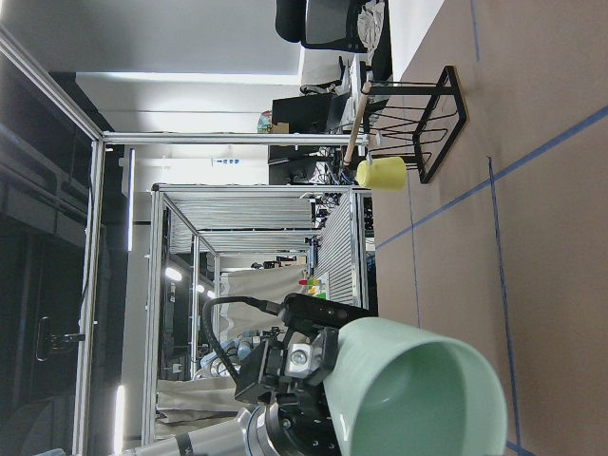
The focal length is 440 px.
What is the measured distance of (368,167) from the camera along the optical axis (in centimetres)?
89.2

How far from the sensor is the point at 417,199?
3.450 ft

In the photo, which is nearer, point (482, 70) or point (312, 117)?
point (482, 70)

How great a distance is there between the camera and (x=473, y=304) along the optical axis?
2.506ft

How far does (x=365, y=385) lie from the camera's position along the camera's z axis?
0.727ft

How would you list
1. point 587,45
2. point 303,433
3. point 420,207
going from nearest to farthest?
point 303,433
point 587,45
point 420,207

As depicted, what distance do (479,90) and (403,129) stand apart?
1.383ft

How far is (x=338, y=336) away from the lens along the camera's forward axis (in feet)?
0.948

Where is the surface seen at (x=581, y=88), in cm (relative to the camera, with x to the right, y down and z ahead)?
(31.0, -15.4, 49.0)

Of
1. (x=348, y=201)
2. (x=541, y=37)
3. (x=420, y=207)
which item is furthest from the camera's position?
(x=348, y=201)

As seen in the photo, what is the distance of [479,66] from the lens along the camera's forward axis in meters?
0.731

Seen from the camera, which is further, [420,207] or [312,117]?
[312,117]

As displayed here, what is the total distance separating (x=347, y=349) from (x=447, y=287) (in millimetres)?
661

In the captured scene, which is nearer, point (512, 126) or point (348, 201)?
point (512, 126)

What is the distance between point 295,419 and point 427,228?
705mm

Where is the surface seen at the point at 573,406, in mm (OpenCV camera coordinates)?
(313, 210, 511)

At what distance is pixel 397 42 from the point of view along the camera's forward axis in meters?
1.562

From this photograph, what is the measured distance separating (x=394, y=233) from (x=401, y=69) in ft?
2.060

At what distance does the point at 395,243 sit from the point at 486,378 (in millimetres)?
1013

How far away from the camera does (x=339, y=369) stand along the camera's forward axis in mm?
262

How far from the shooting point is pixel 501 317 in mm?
673

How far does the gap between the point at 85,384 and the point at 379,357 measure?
4.461 ft

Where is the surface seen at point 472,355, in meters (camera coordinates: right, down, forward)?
(0.093, 0.072, 0.244)
